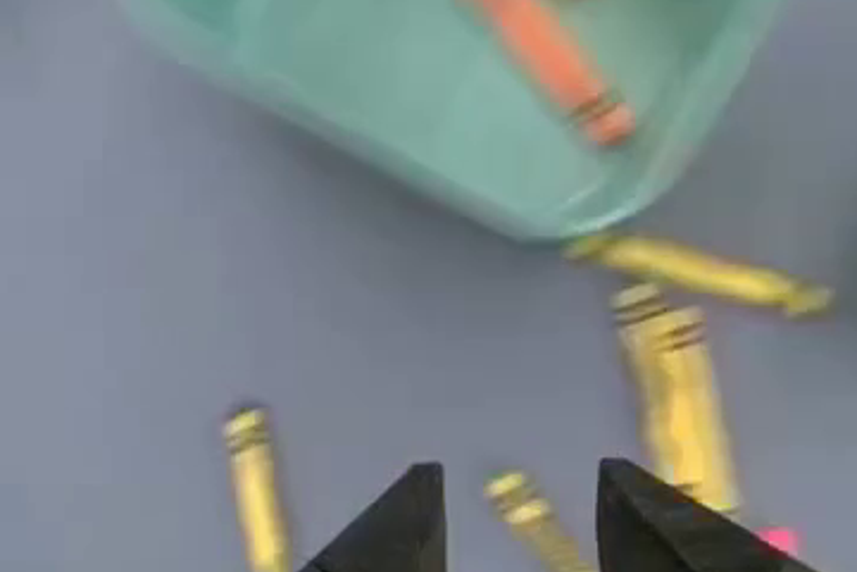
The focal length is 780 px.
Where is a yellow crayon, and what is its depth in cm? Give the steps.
Location: (648, 258)
Endpoints: (580, 239), (828, 304)
Size in the image = √((828 - 580)² + (304 - 239)²) = 256 px
Physical size ≈ 8.3 cm
Depth = focal length · physical size / size in the image = 780 · 8.3 / 256 = 25.3 cm
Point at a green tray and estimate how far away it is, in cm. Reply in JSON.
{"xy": [341, 34], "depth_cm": 25.1}
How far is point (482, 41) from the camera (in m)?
0.249
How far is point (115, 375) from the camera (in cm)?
26.7
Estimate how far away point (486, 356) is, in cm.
25.8
